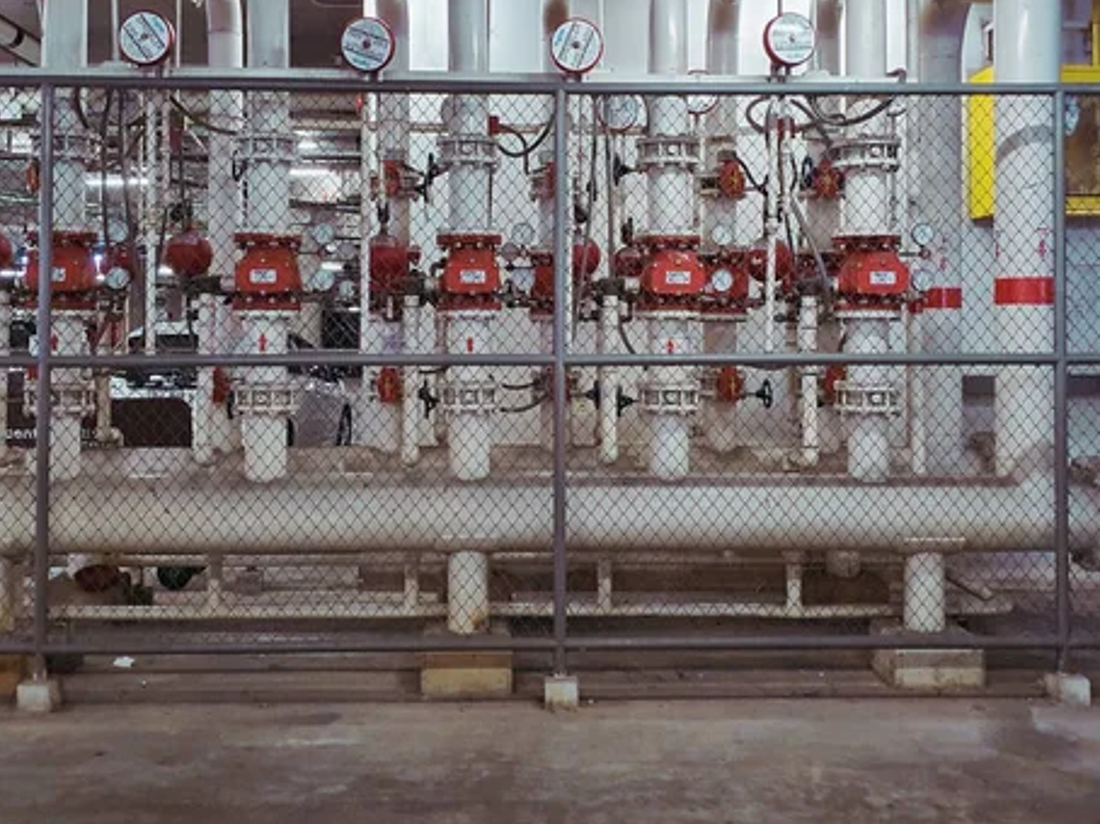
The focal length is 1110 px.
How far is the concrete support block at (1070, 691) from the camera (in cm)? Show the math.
Endpoints: (1044, 688), (1091, 688)
Actual size ~ 19.2 cm
Size in the image = 1091 - 1044 = 47 px
Depth = focal length * actual size / size in the image = 1110 * 19.2 / 47 = 453.4 cm
